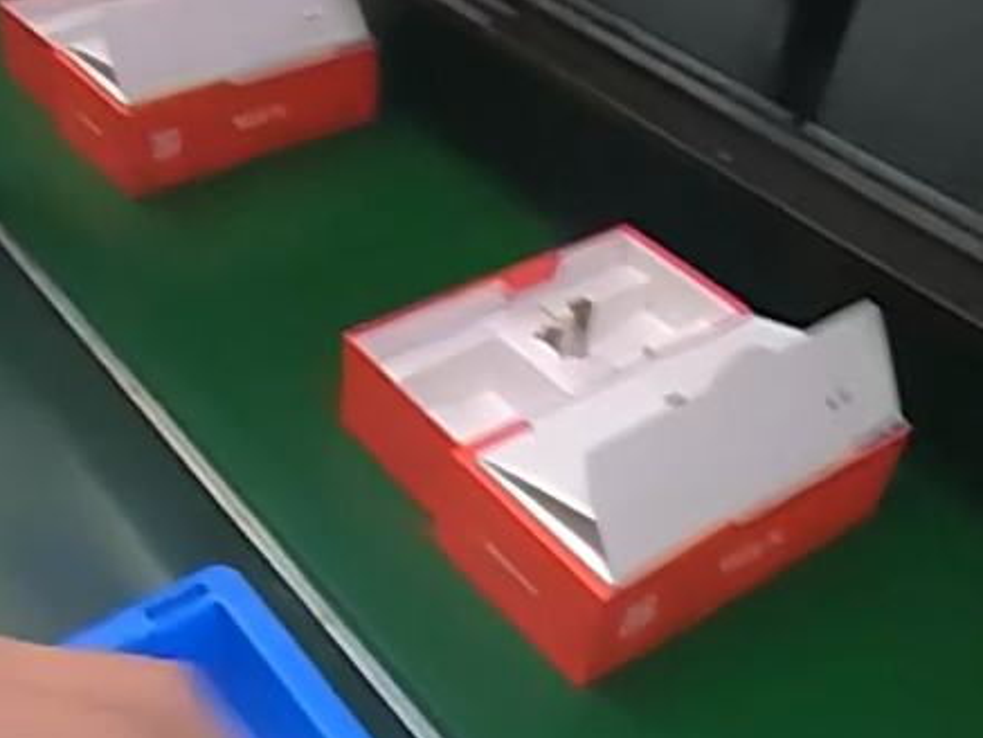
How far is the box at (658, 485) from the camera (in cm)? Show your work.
Opposite edges: (439, 549), (866, 300)
Physical size ~ 21.8 cm
Size in the image = sqrt((866 - 439)**2 + (549 - 300)**2) = 494 px
Focal length ~ 1270 px
Distance from the camera = focal length * physical size / size in the image = 1270 * 21.8 / 494 = 56.0 cm
